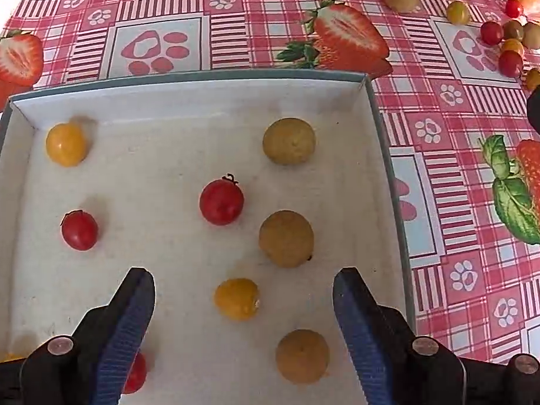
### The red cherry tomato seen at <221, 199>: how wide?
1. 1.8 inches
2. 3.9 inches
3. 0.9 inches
3. 0.9 inches

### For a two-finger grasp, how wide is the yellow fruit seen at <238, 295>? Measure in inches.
0.8 inches.

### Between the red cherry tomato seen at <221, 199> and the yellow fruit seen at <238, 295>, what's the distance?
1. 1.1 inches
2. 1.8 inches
2. 1.8 inches

